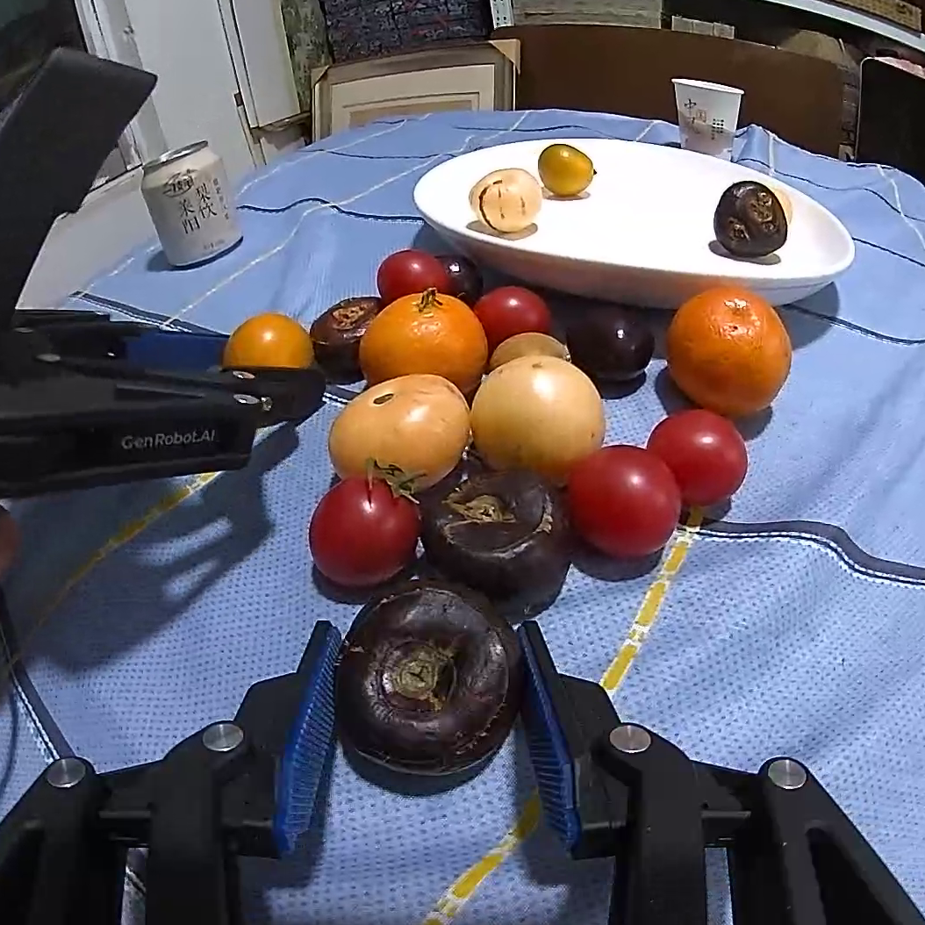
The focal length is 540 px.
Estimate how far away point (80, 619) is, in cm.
15.2
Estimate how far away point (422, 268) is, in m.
0.202
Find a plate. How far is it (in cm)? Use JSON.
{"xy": [633, 240], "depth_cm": 26.8}
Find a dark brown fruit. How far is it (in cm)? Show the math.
Pixel: (496, 533)
Endpoints: (423, 542), (570, 537)
Apparent size = √((570 − 423)² + (542 − 537)²) = 147 px
True size ≈ 3.7 cm
Depth = focal length × true size ÷ apparent size = 540 × 3.7 ÷ 147 = 13.6 cm
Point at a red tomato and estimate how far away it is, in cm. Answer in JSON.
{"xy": [623, 493], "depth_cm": 13.2}
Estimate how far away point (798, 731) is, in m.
0.100
